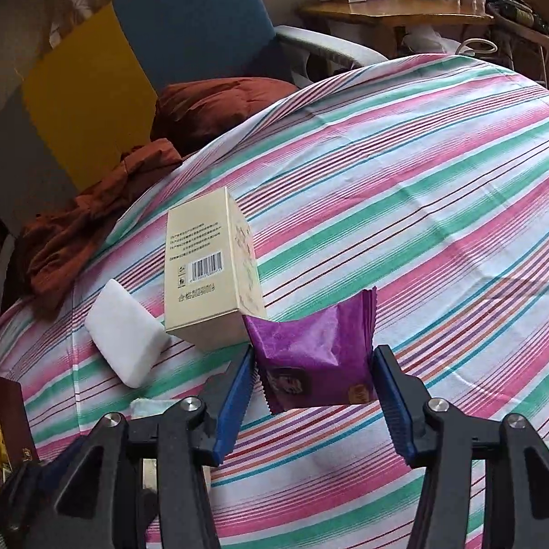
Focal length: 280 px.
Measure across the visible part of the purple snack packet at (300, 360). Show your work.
True size ≈ 4.8 cm
Opposite edges: (258, 370), (372, 345)
Size in pixels = √((372 − 258)² + (370 − 345)²) = 117 px
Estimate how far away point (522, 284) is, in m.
0.16
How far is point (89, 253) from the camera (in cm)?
23.8
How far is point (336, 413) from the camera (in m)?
0.15
